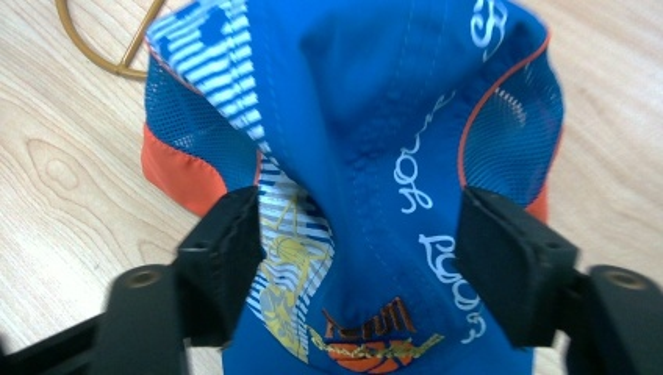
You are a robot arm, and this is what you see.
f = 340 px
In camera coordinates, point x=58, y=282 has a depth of 185 millimetres.
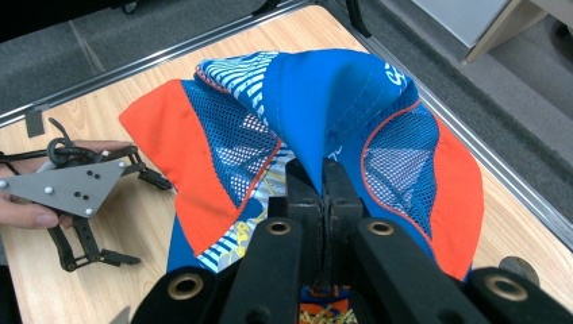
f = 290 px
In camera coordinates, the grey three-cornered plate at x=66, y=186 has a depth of 252 millimetres.
